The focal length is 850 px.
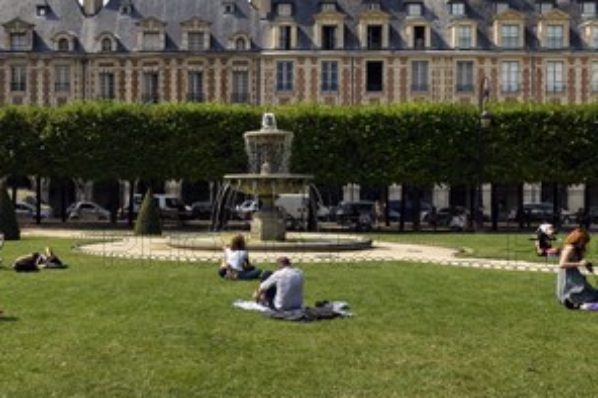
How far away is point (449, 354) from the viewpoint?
8.76 m

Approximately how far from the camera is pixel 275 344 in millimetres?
9127

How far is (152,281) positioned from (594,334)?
23.9 ft

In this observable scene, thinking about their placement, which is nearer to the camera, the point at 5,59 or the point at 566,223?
the point at 566,223

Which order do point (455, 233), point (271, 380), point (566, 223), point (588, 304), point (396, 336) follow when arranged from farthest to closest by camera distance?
point (566, 223) → point (455, 233) → point (588, 304) → point (396, 336) → point (271, 380)

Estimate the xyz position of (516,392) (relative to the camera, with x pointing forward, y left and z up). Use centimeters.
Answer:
(736, -185, -165)

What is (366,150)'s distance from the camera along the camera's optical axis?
112ft

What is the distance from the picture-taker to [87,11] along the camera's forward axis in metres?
48.6

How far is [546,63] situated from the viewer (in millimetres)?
46314

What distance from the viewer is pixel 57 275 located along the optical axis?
15327mm

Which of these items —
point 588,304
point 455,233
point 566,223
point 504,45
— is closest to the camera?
point 588,304

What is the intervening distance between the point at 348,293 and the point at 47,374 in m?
6.05

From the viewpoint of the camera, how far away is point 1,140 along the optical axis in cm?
3541

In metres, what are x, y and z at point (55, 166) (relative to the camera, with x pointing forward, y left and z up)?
(35.36, 10.15, 1.37)

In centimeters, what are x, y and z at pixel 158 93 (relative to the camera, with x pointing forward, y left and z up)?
(4695, 782, 587)

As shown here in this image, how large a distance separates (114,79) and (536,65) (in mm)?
23433

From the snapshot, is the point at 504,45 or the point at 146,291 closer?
the point at 146,291

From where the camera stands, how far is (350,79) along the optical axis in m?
46.6

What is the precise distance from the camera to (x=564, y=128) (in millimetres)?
33890

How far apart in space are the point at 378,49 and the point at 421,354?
39.1 m

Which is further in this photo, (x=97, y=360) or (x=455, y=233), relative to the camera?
(x=455, y=233)

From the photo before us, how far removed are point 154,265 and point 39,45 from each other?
34.2m

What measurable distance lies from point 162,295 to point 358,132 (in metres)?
22.4
